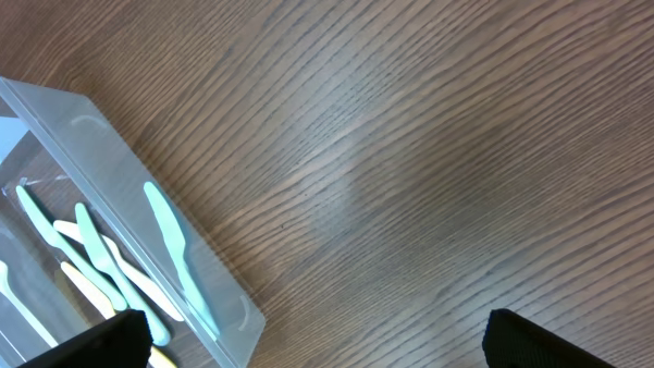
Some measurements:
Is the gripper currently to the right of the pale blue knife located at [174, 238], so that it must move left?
Yes
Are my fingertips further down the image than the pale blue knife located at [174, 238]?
Yes.
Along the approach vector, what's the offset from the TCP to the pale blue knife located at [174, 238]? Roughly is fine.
222 millimeters more.
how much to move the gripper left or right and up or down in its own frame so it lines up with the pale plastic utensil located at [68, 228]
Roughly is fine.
Go 263 millimeters to the left and 116 millimeters down.
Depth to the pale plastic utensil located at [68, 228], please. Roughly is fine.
Close to 374 millimeters.
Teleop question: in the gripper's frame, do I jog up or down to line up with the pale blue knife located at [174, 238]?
To aim directly at the pale blue knife located at [174, 238], the end effector must shift, in its own frame, down.
